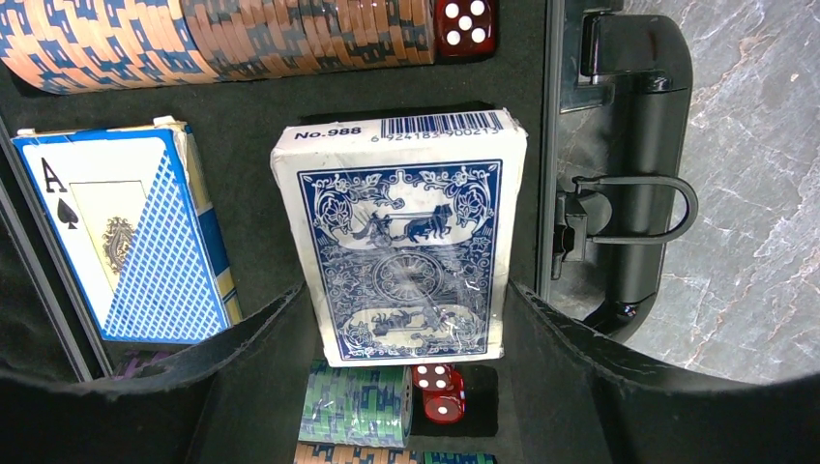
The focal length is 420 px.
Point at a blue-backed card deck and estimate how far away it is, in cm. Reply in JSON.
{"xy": [118, 184], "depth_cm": 14.9}
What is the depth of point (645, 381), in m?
0.061
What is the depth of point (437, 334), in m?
0.140
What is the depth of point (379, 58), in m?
0.123
